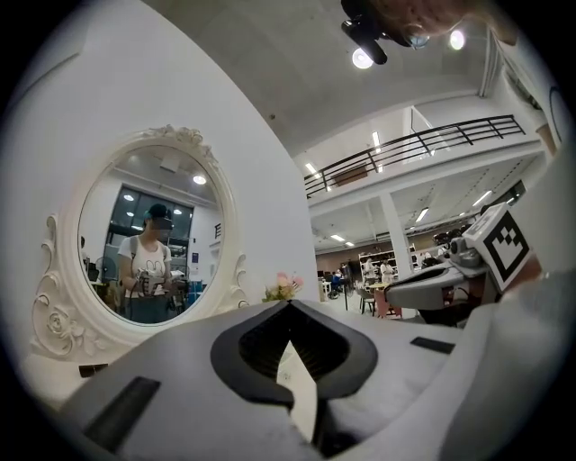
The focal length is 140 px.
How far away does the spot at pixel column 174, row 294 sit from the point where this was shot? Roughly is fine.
Roughly 0.3 m.
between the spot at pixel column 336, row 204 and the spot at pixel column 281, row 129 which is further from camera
The spot at pixel column 281, row 129.
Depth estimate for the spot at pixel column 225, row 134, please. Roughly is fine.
Roughly 0.6 m.
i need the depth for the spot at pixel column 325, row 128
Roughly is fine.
Roughly 3.7 m.
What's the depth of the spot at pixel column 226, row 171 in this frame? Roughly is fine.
Roughly 0.5 m.
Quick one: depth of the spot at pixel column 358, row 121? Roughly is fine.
Roughly 3.3 m.
